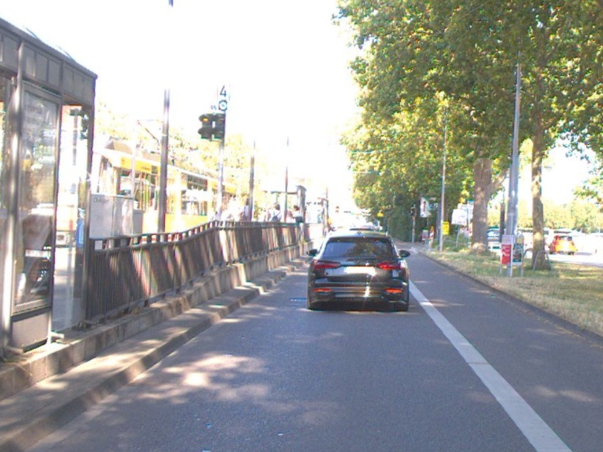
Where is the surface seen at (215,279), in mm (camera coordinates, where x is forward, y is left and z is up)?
(22967, 1618, -978)

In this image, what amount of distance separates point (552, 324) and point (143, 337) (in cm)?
734

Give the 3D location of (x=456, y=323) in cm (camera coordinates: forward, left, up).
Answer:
(1862, -242, -146)

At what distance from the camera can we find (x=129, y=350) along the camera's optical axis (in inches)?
507

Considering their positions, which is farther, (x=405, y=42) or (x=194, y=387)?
(x=405, y=42)

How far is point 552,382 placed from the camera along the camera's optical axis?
11667 mm

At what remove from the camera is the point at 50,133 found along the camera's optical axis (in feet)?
36.1

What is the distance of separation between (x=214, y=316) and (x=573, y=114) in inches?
927

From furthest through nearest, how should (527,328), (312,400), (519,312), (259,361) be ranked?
(519,312) > (527,328) > (259,361) > (312,400)

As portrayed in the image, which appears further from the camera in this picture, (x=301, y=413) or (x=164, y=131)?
(x=164, y=131)

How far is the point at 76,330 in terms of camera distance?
41.1ft

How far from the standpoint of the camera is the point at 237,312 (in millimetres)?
20554

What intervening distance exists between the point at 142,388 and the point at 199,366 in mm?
1592

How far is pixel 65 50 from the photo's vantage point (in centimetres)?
1239

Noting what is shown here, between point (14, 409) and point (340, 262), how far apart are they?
1244cm

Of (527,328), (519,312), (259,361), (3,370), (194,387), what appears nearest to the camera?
(3,370)

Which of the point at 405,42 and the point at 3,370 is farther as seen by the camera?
the point at 405,42

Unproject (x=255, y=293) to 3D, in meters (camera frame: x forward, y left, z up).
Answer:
(25.92, 0.98, -1.37)

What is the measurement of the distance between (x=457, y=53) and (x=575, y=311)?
2002cm

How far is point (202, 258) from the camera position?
71.4 ft

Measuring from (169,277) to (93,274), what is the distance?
539 centimetres

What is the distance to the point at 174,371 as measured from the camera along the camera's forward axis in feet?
40.4

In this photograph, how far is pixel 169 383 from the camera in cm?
1153
